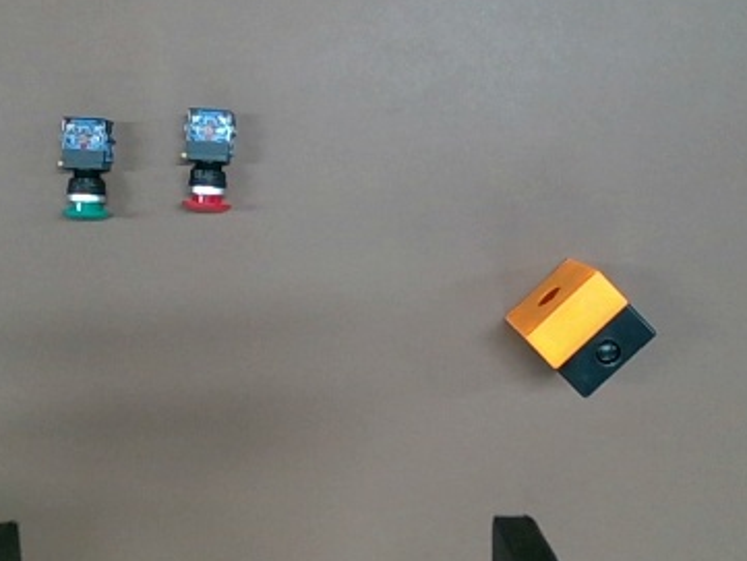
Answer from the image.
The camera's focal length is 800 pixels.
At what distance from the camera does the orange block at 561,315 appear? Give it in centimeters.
roughly 58.1 centimeters
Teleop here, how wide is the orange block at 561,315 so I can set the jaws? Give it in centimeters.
roughly 7.0 centimeters
